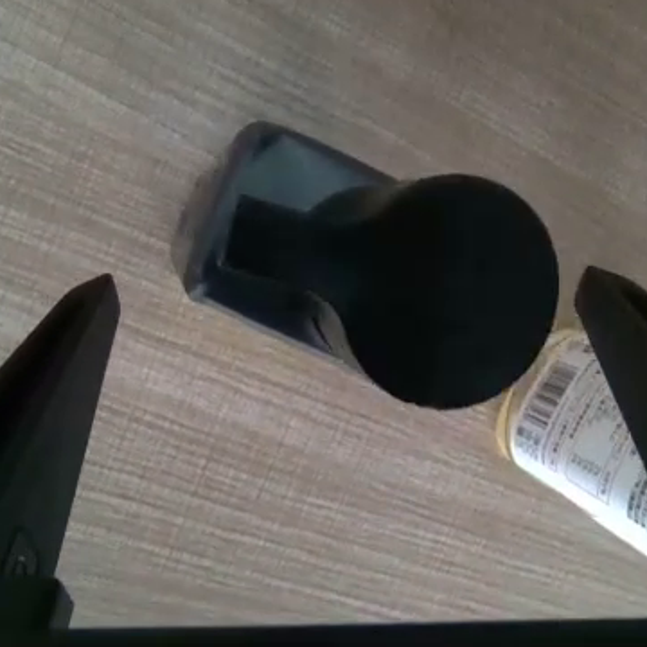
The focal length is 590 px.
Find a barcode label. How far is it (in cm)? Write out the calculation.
Position in the image: (541, 407)
Endpoints: (524, 451), (563, 362)
Apparent span = sqrt((563 - 524)**2 + (451 - 362)**2) = 97 px
Actual span ~ 3.6 cm
Distance = focal length * actual span / apparent span = 590 * 3.6 / 97 = 21.9 cm
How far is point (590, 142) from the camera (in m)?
0.23
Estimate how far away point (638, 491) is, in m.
0.17
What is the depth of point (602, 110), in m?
0.23
